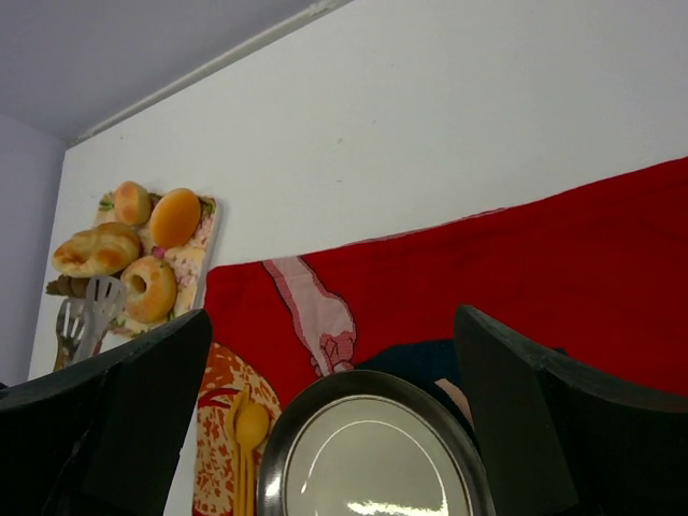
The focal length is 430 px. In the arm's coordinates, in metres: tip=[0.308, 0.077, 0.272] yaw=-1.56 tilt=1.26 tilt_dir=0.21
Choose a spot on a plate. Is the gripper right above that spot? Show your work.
Plate: pixel (363, 445)
Going straight down, the gripper lands at: (496, 365)
Error right in the image ≈ -0.121 m
Error up in the image ≈ -0.063 m
Image right, in the arm's axes = (cos(yaw), sin(yaw)) = (cos(-1.56), sin(-1.56)) = (0.011, -1.000)
Image up, in the arm's axes = (-sin(yaw), cos(yaw)) = (1.000, 0.011)
Move = error right × image right + error up × image up = -0.121 × (0.011, -1.000) + (-0.063) × (1.000, 0.011) = (-0.064, 0.120) m
New position = tip + move = (0.308, 0.077) + (-0.064, 0.120) = (0.244, 0.197) m
Length of the move = √((-0.064)² + 0.120²) = 0.136 m
Lined up (within 0.02 m)? 0.136 ≥ 0.02, so no
